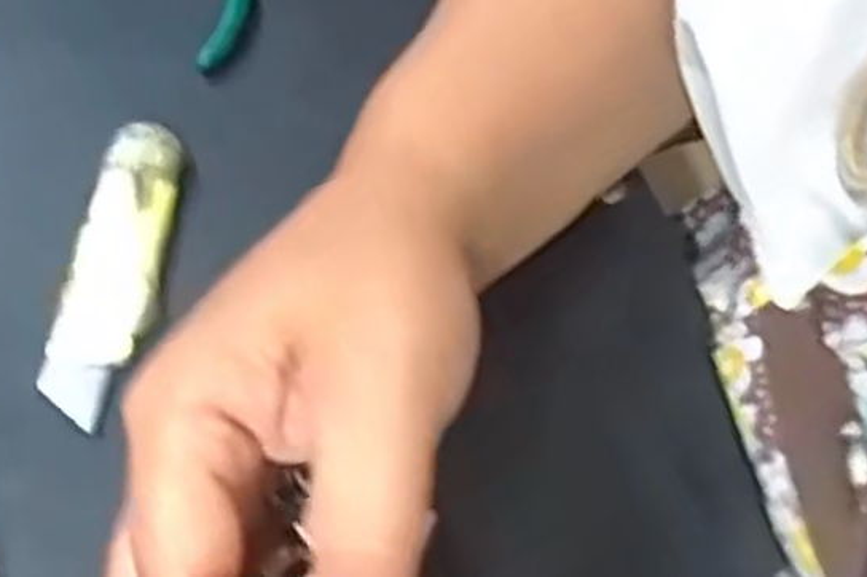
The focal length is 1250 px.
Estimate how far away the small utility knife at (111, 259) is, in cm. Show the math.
Edges: (163, 125), (77, 428)
Actual size parallel to the image plane ≈ 8.9 cm
Size in pixels = √((163 - 77)² + (428 - 125)²) = 315 px
Distance from the camera = focal length · actual size / size in pixels = 1250 · 8.9 / 315 = 35.3 cm
